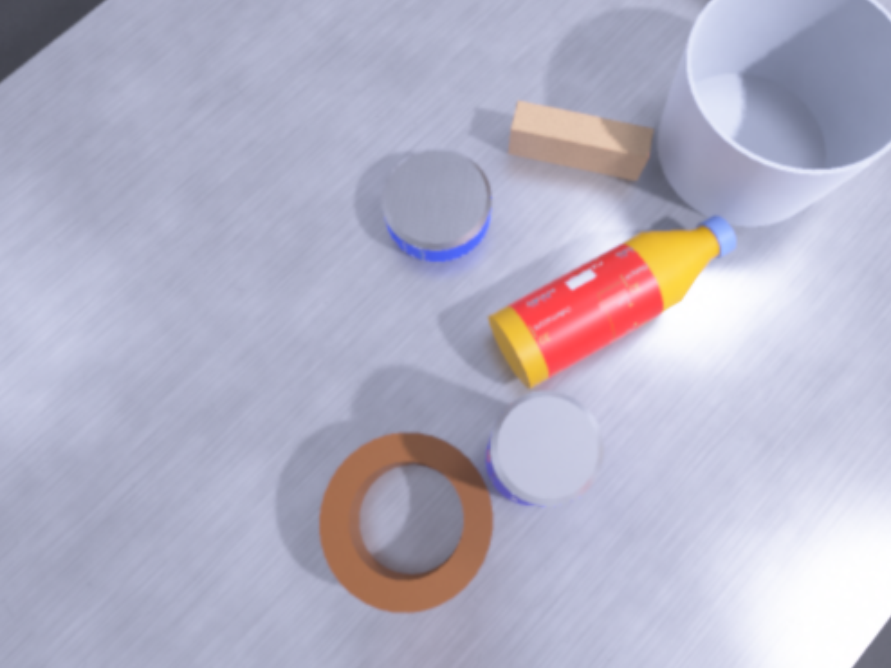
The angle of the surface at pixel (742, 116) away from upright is 90 deg.
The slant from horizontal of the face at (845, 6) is 87 deg.
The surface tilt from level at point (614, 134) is 0 deg.
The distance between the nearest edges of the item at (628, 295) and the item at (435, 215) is 5.8 cm.
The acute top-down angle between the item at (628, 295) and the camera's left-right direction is 29 deg.
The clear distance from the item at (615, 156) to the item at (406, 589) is 24.2 cm.
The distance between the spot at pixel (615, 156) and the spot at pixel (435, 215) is 14.8 cm.
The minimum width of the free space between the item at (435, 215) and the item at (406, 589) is 13.8 cm.
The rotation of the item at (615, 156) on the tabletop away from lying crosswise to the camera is 14 deg.
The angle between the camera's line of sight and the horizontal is 76 deg.
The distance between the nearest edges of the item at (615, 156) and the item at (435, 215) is 3.6 cm.
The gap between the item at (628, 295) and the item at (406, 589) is 6.7 cm.
